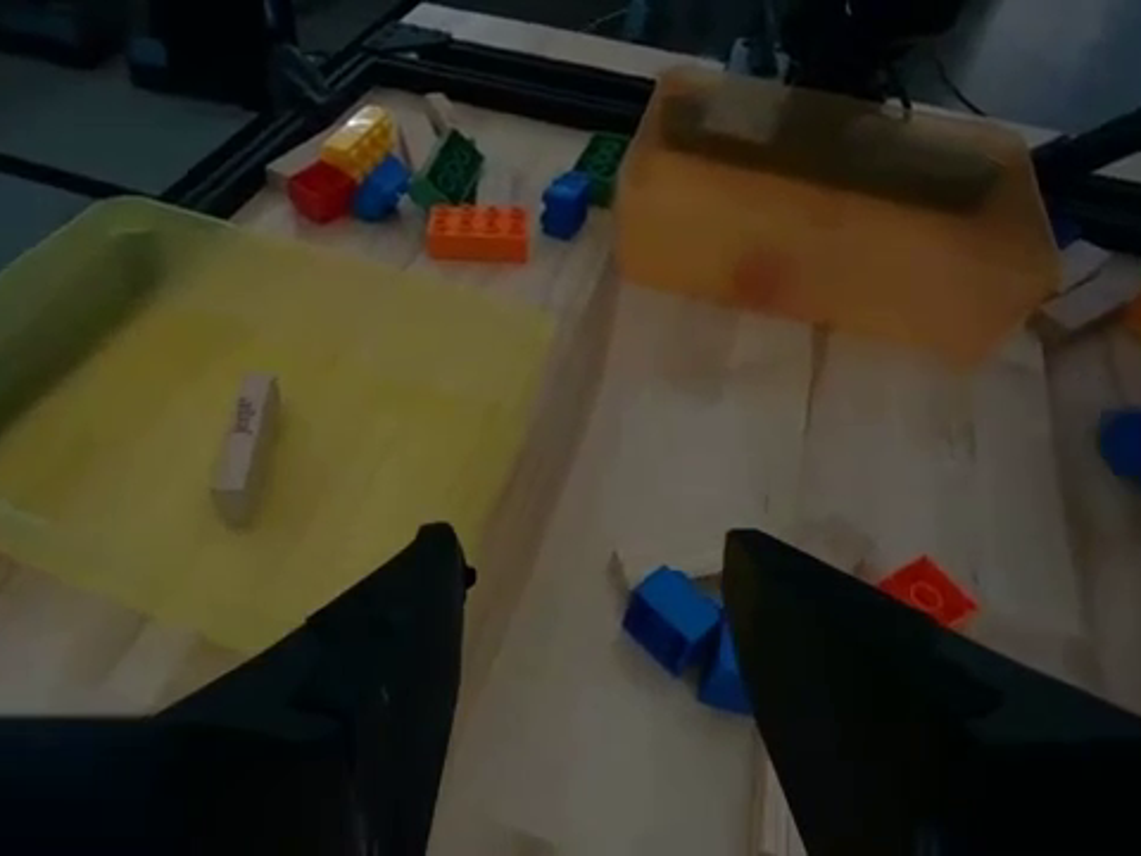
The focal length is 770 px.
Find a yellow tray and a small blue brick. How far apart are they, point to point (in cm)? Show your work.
Yellow tray: pixel (36, 419), depth ~ 38.6 cm
Small blue brick: pixel (669, 621), depth ~ 30.4 cm
Gap across the image ~ 31.5 cm
Depth gap = 38.6 - 30.4 = 8.2 cm
Distance = sqrt(gap across the image**2 + depth gap**2) = sqrt(31.5**2 + 8.2**2) = 32.5 cm
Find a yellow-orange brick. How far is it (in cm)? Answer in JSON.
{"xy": [357, 143], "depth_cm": 53.3}
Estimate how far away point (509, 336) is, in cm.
38.2
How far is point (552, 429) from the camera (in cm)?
40.8
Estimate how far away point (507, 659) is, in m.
0.321
